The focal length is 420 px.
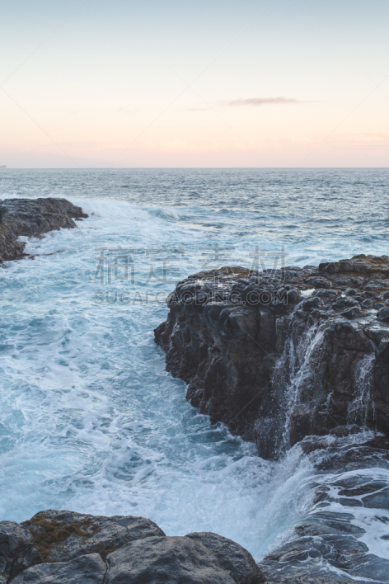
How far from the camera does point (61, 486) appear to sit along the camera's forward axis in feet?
22.8

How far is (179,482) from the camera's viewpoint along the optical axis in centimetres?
713

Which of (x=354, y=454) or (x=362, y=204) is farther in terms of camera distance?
(x=362, y=204)

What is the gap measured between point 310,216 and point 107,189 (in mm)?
38026

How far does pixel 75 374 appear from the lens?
34.0ft

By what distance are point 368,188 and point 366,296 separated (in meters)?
58.8

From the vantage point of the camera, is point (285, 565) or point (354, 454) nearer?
point (285, 565)

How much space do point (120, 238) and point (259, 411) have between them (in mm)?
17855

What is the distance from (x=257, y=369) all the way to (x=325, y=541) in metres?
3.67

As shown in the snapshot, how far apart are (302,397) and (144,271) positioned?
38.3 feet

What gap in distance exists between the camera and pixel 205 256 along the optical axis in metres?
20.2

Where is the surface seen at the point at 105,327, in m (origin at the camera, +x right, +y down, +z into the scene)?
(-2.72, 1.08, 12.64)

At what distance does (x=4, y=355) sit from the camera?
10981 mm

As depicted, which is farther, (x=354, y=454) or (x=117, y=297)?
(x=117, y=297)

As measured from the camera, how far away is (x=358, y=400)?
6820 mm

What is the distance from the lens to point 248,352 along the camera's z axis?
8.38 m

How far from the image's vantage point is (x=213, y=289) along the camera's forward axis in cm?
1005

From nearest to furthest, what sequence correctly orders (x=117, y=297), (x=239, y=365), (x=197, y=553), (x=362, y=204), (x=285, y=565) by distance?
(x=197, y=553), (x=285, y=565), (x=239, y=365), (x=117, y=297), (x=362, y=204)

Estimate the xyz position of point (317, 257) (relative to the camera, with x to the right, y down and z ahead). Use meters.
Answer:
(5.51, -1.54, 18.61)

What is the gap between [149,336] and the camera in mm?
12354

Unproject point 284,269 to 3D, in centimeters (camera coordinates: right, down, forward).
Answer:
(236, -60, 1091)

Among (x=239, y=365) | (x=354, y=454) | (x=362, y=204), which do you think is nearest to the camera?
(x=354, y=454)

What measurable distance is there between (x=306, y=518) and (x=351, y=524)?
1.89 ft
